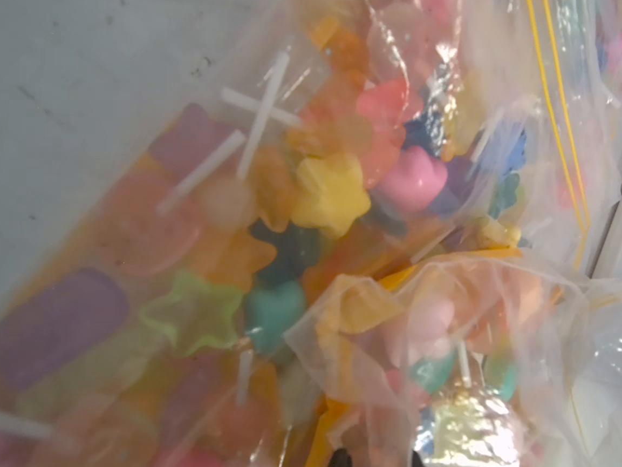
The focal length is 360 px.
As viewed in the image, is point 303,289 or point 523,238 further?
point 523,238

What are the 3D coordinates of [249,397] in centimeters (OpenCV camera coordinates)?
(-1.6, 4.2, 10.2)

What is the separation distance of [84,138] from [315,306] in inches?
2.50

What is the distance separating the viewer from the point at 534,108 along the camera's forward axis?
0.433ft

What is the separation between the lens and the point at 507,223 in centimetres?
14.2

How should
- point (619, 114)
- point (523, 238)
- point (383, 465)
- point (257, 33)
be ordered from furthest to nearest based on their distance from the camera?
point (619, 114) > point (523, 238) > point (257, 33) > point (383, 465)

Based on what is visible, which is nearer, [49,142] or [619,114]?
[49,142]

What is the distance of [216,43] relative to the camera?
0.098 m

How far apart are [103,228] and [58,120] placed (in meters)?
0.022

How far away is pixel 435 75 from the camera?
0.110m

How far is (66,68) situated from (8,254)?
0.037m

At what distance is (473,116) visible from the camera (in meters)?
0.119

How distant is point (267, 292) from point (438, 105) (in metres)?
0.075

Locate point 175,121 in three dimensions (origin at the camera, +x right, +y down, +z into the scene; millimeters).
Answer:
(-31, -24, 97)

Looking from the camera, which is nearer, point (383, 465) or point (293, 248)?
point (383, 465)

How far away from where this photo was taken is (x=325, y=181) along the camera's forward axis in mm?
99

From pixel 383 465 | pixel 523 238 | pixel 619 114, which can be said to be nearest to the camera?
pixel 383 465

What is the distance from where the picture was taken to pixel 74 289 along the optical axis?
9.2 centimetres

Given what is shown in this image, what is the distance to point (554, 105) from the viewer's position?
137 mm

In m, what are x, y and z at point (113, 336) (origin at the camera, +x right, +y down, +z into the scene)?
(-0.045, 0.023, 0.095)

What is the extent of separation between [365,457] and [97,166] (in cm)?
8.6

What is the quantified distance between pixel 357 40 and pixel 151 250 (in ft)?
0.242

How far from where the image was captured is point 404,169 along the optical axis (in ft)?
0.359
